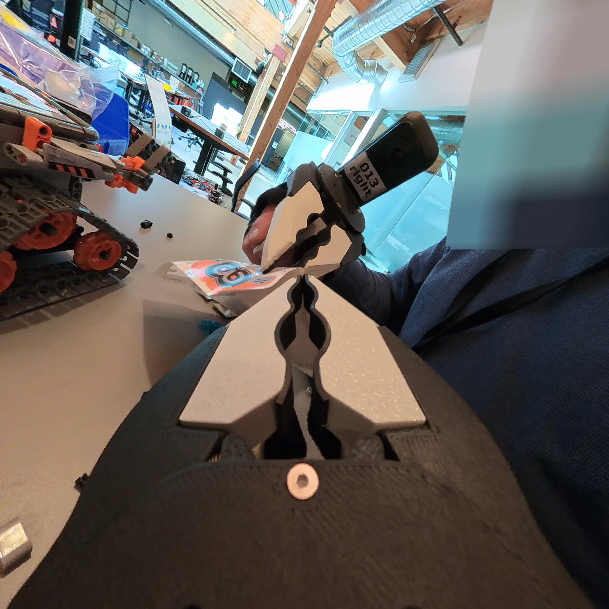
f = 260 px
Check: the surface at x=385, y=75 nearer than 3 m to camera? (Y/N)
N.

Distance of the surface at x=95, y=333 from camera < 0.4 m? (Y/N)
Y.

Compute the depth of the surface at x=383, y=343 in camera coordinates. [m] Roughly is fine.
0.1 m.

What depth does the camera see the surface at x=384, y=18 at? [m] Roughly is fine.
2.3 m.

For the surface at x=13, y=573 and the surface at x=93, y=20, which is farther from the camera?
The surface at x=93, y=20.

Say the depth of the surface at x=399, y=62. [m] Roughly is fine.
3.4 m.

Distance between the surface at x=383, y=343 and the surface at x=385, y=75 please
[m] Roughly is fine.
5.2 m.

Could you tell me how far apart the surface at x=93, y=20 and the surface at x=384, y=18 really are? [m] Roughly is fine.
4.2 m.

